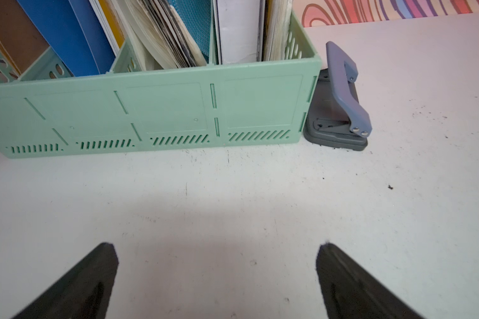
> To extend this photo's scene beyond the grey hole punch, continuing away from the gripper, should I add canvas on the left or right edge?
Right
> Coming at the grey hole punch from the side opposite the gripper: is that from the left or right in the image?
Right
> After spinning the image a half circle, would the mint-green file organiser located at (44, 113) lie right or left of centre?
Right
